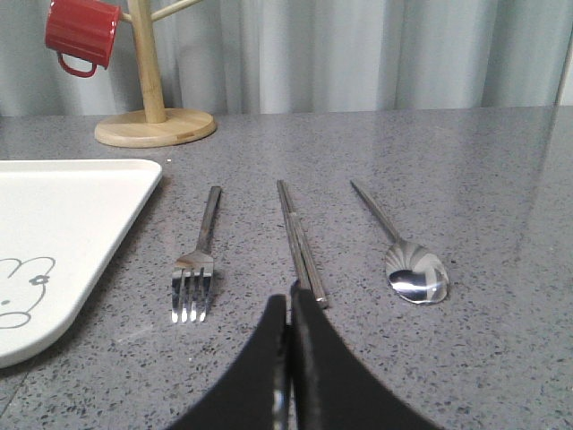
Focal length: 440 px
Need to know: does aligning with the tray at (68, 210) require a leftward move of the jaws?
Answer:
yes
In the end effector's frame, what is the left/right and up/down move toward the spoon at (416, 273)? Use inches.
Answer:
Move the gripper 3.0 inches right and 2.4 inches down.
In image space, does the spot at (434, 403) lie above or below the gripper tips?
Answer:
In the image, the spot at (434, 403) is below the gripper tips.
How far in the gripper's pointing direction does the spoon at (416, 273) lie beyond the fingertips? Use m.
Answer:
That'd be 0.137 metres.
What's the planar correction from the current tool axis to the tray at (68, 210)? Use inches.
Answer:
Aligning the claw with the tray at (68, 210) in gripper coordinates takes 7.1 inches left and 2.4 inches down.
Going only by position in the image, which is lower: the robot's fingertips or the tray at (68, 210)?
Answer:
In the image, the robot's fingertips appear lower than the tray at (68, 210).
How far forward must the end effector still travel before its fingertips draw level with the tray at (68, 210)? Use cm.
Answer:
It's 24.0 centimetres.
